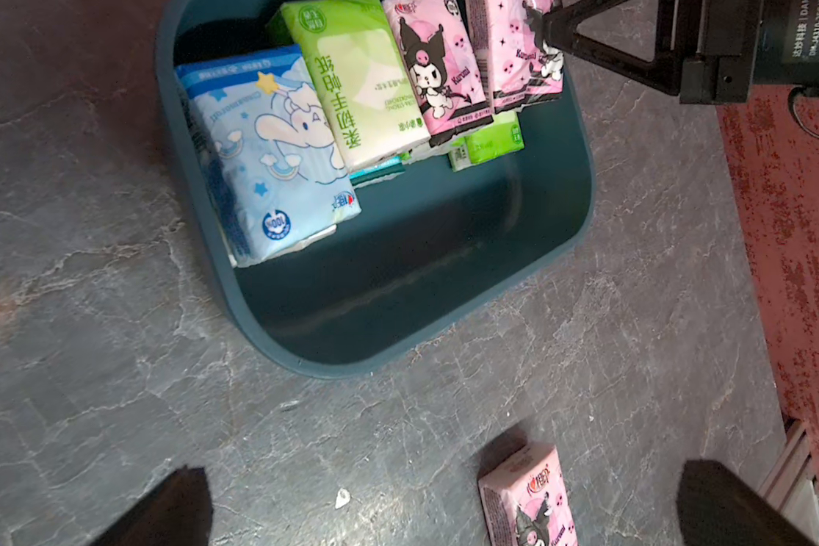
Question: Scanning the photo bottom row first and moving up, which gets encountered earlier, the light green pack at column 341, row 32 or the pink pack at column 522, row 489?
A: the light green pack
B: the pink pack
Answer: B

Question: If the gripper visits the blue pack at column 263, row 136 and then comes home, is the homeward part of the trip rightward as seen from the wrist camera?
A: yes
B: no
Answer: A

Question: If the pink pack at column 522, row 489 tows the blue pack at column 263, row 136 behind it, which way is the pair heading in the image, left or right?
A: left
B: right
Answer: B

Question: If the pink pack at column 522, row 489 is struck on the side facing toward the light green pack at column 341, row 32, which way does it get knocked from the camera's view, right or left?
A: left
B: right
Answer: B

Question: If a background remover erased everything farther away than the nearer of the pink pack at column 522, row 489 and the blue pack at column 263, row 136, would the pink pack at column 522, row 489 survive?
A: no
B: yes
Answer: A

